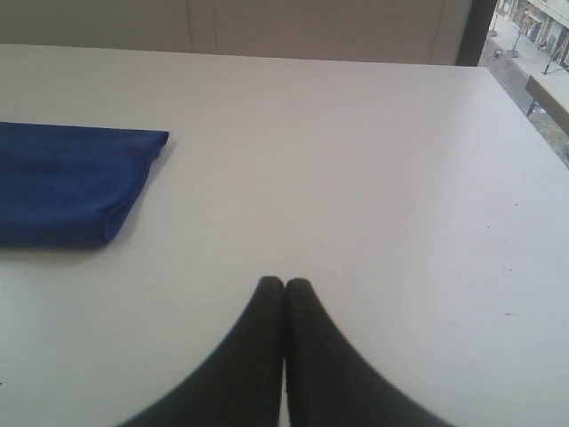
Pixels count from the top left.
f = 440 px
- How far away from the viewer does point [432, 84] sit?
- 0.617 metres
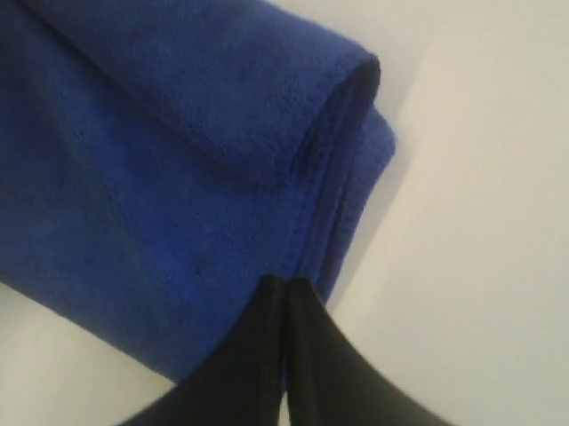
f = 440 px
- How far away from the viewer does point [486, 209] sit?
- 0.162 metres
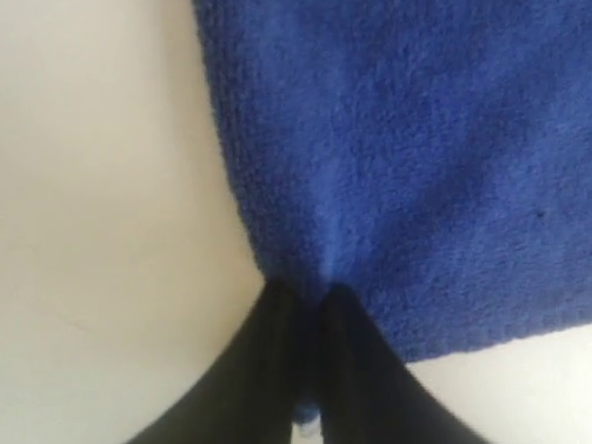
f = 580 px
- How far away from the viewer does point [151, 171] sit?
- 0.111 metres
